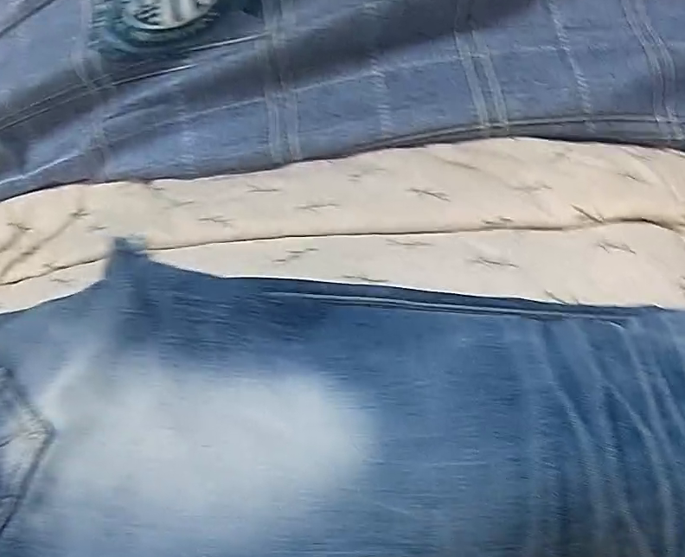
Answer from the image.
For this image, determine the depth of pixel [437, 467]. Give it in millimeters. 176 millimeters
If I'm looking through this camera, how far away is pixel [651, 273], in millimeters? 251 millimeters
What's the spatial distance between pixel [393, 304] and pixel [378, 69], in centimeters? 24.7 centimeters
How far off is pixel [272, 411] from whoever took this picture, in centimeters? 20.6 centimeters
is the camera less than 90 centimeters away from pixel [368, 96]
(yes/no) yes
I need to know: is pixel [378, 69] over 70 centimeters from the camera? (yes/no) no
